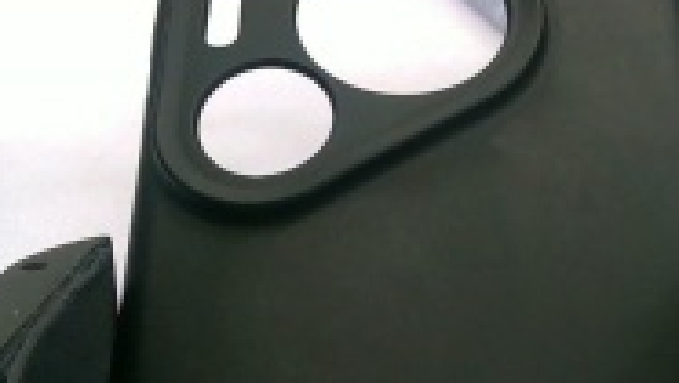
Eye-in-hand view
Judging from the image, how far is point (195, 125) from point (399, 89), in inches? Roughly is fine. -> That's roughly 8 inches.
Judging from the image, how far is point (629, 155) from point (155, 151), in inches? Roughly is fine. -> That's roughly 2 inches.
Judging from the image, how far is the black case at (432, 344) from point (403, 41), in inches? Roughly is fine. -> That's roughly 10 inches.
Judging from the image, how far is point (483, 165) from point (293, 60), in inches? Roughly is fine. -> That's roughly 1 inch.
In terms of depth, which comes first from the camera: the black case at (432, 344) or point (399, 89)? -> The black case at (432, 344), it seems.
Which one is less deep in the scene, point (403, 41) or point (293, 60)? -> That would be point (293, 60).
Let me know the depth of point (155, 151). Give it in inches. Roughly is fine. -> Roughly 4 inches from the viewpoint.
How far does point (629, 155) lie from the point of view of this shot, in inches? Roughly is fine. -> About 4 inches.
